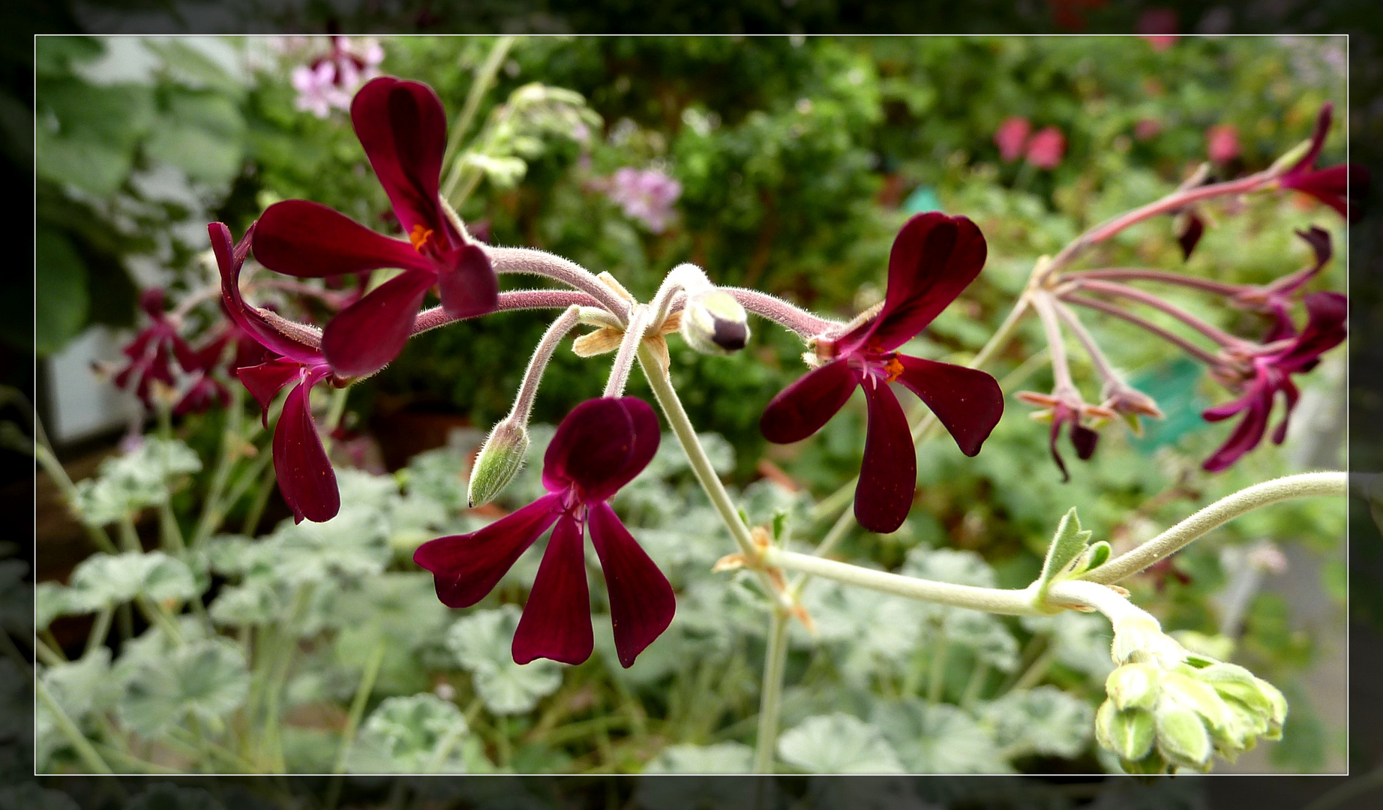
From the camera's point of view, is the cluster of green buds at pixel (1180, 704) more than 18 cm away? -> No
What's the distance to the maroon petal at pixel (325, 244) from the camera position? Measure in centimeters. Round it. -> 9 cm
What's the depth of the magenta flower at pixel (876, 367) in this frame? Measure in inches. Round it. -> 4 in
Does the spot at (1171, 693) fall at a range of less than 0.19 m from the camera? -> Yes
